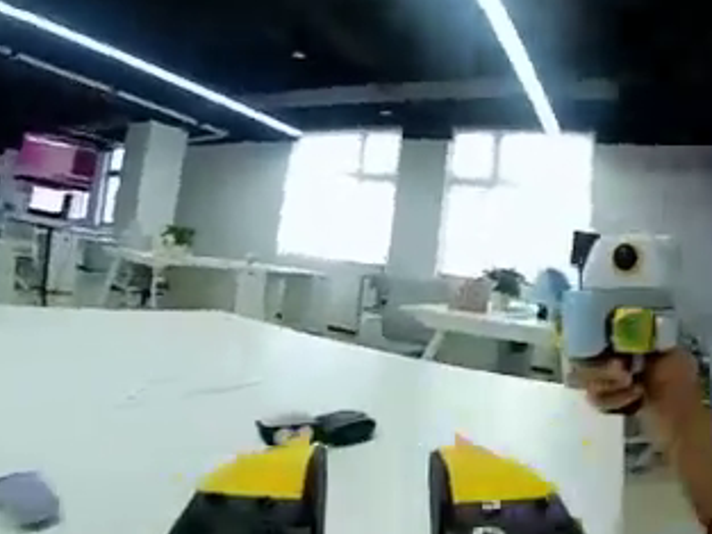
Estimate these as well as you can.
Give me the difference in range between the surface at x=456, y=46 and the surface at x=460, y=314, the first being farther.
about 2.8 feet

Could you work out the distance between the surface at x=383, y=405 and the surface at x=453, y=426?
about 0.4 feet

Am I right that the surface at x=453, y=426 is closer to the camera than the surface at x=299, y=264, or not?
yes

